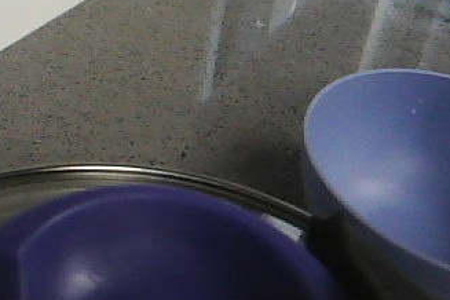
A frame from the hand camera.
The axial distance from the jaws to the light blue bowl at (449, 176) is 243 mm.
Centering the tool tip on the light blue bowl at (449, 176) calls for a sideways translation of 173 mm to the right.
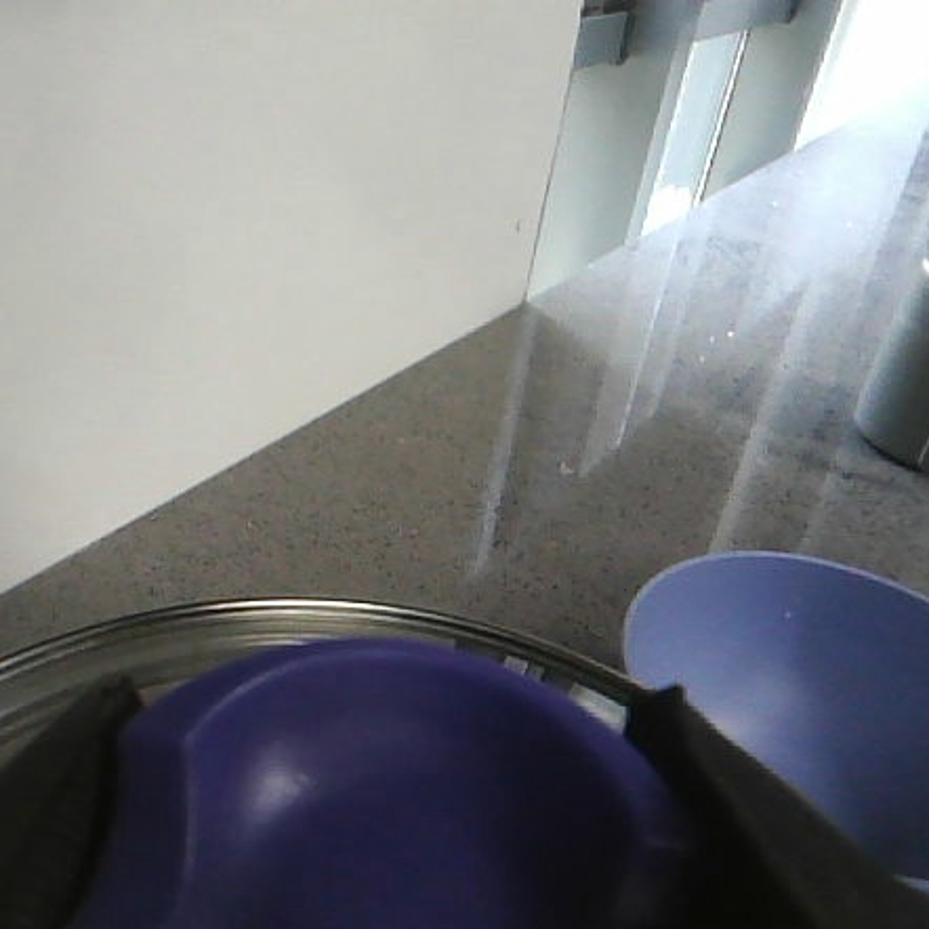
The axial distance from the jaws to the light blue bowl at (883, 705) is 238 mm.
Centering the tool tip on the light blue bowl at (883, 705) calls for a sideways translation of 191 mm to the right.
